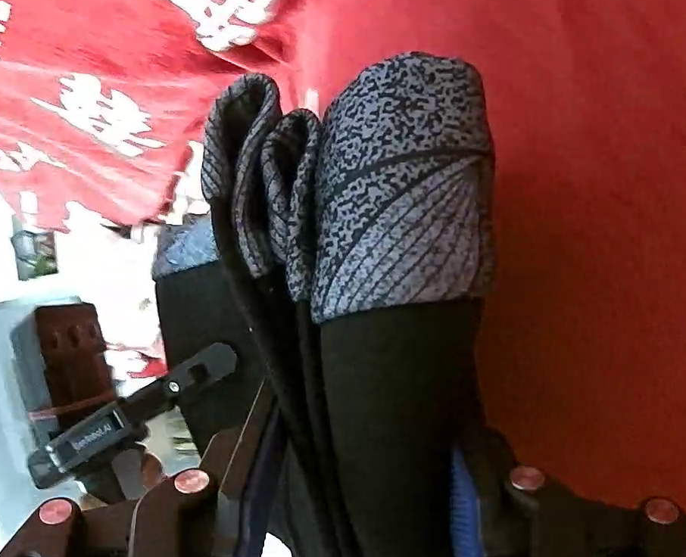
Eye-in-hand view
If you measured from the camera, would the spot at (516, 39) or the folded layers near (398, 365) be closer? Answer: The closer one is the folded layers near (398, 365).
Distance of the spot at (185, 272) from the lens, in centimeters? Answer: About 25.3 centimeters from the camera.
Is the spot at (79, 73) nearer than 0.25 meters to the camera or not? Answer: No
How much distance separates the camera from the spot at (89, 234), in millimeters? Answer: Close to 1286 millimeters.
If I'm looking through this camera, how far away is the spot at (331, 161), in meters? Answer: 0.106 meters or so.
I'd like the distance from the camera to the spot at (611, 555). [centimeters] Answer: The spot at (611, 555) sits about 6.2 centimeters away.
